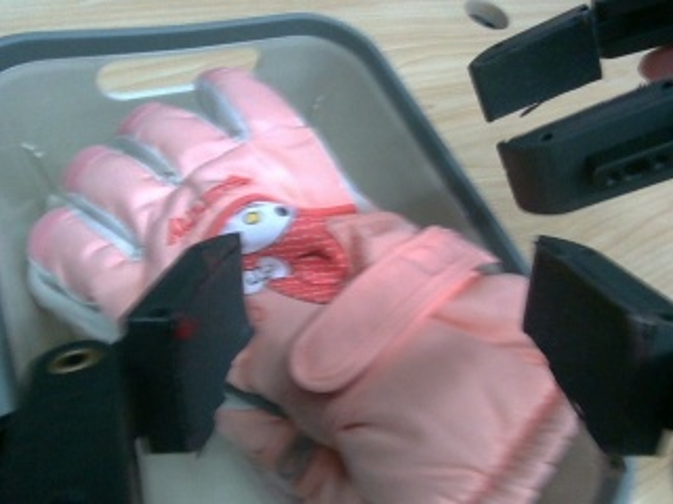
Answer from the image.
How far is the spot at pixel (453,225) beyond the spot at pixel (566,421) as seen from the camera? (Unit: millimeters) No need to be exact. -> 106 mm
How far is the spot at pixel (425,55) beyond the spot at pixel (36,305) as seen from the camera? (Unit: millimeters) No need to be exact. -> 236 mm
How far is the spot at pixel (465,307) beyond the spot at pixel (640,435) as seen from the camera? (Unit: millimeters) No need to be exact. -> 64 mm
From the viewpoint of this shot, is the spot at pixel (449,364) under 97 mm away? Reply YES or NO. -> NO
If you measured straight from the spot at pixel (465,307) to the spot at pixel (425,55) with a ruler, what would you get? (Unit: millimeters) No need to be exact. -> 342 mm
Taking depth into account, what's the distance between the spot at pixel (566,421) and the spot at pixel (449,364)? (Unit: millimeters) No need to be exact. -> 32 mm
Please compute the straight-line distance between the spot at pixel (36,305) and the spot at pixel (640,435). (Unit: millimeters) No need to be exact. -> 190 mm
